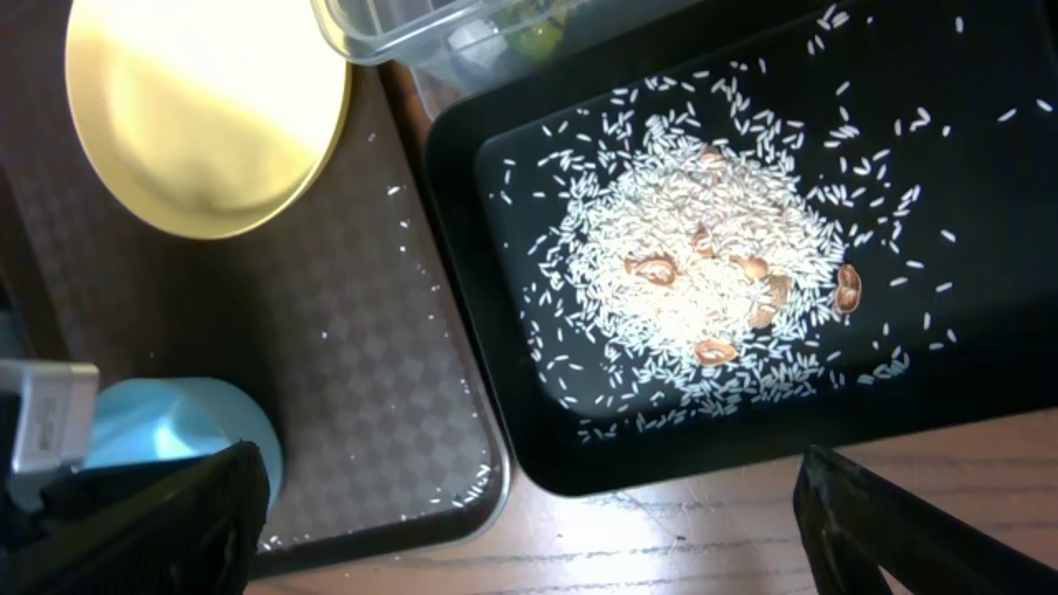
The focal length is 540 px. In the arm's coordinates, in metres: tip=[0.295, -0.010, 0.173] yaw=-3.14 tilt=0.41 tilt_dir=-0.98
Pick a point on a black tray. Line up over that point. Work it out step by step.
Black tray: pixel (976, 73)
Spot straight below the gripper: (612, 335)
Offset right in the image ≈ 0.146 m
Offset up in the image ≈ 0.116 m
Image right, in the arm's axes = (cos(yaw), sin(yaw)) = (cos(-3.14), sin(-3.14)) = (-1.000, -0.002)
Image up, in the arm's axes = (-sin(yaw), cos(yaw)) = (0.002, -1.000)
Move = offset right * image right + offset up * image up = 0.146 * (-1.000, -0.002) + 0.116 * (0.002, -1.000) = (-0.146, -0.116) m
Goal = tip + move = (0.295, -0.010) + (-0.146, -0.116) = (0.149, -0.126) m
Length of the move = sqrt((-0.146)^2 + (-0.116)^2) = 0.186 m
Lined up before the move (within 0.02 m)? 0.186 >= 0.02, so no
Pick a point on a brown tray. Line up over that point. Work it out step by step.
Brown tray: pixel (300, 311)
Spot straight below the gripper: (612, 335)
Offset right in the image ≈ -0.181 m
Offset up in the image ≈ 0.005 m
Image right, in the arm's axes = (cos(yaw), sin(yaw)) = (cos(-3.14), sin(-3.14)) = (-1.000, -0.002)
Image up, in the arm's axes = (-sin(yaw), cos(yaw)) = (0.002, -1.000)
Move = offset right * image right + offset up * image up = -0.181 * (-1.000, -0.002) + 0.005 * (0.002, -1.000) = (0.181, -0.005) m
Goal = tip + move = (0.295, -0.010) + (0.181, -0.005) = (0.476, -0.015) m
Length of the move = sqrt(0.181^2 + (-0.005)^2) = 0.181 m
Lined up before the move (within 0.02 m)? 0.181 >= 0.02, so no
